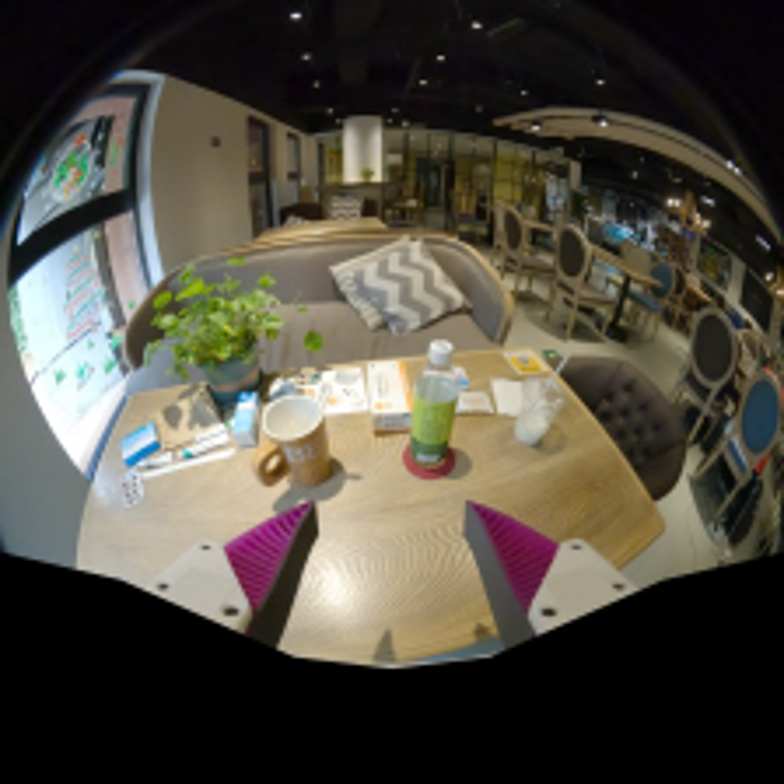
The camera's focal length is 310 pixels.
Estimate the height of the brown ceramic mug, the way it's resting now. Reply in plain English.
It stands 4.9 inches high.
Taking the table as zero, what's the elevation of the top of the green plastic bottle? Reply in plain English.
Its top is 8.2 inches up.
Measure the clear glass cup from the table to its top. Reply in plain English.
It stands 4.5 inches high.
